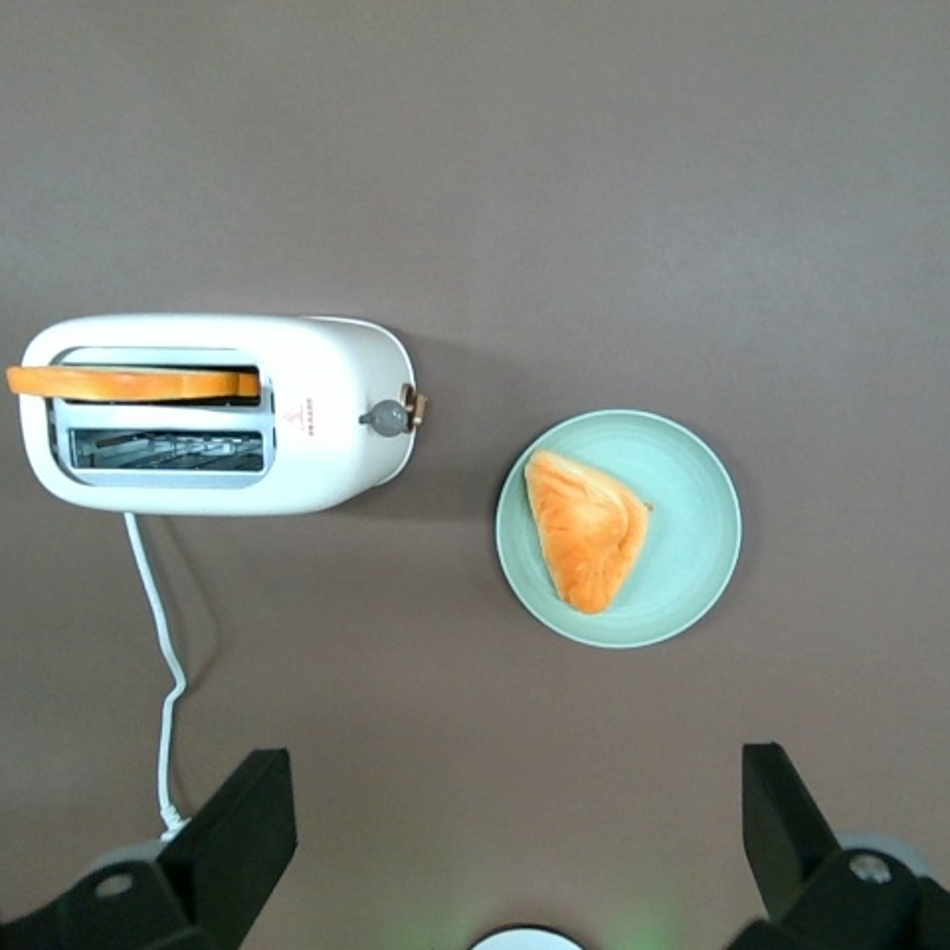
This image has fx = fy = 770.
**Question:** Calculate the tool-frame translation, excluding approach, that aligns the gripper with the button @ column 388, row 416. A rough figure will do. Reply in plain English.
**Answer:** Correction is 11cm to the left and 5cm up.

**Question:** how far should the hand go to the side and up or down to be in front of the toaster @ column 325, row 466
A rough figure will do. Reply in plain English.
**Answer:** That's 15cm to the left and 2cm up.

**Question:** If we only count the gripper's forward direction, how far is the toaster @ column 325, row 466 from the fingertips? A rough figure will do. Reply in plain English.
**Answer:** Around 34cm forward.

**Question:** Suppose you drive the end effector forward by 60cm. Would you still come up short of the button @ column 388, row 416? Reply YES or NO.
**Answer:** NO

